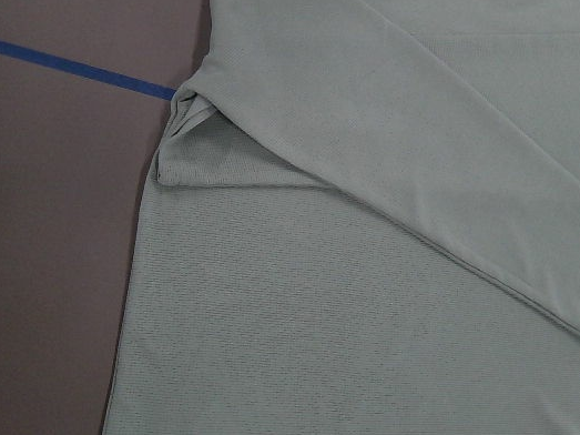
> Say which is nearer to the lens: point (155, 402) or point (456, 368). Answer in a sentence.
The closer one is point (155, 402).
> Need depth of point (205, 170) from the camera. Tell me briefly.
About 15.7 inches from the camera.
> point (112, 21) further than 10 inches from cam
yes
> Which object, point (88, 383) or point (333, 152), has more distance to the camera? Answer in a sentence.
That's point (333, 152).
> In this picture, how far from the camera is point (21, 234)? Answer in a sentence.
I'd estimate 14.2 inches.
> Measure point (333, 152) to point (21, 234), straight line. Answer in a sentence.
They're about 9.5 inches apart.
